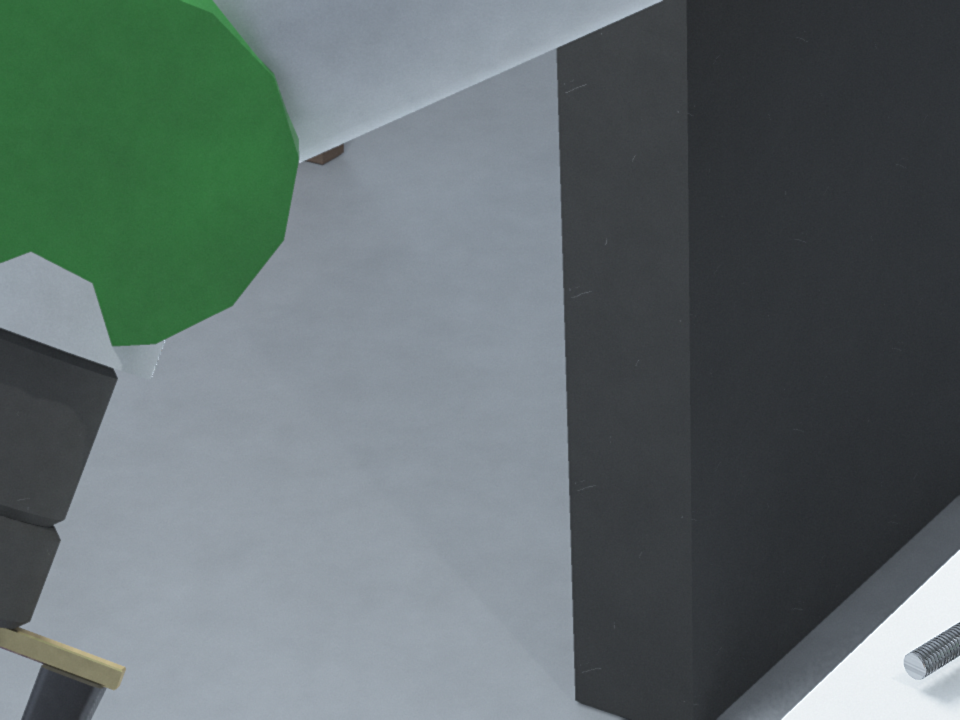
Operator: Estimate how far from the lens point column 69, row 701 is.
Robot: approx. 0.86 m
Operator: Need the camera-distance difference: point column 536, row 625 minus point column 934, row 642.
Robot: approx. 1.47 m
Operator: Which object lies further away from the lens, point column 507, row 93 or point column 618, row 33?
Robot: point column 507, row 93
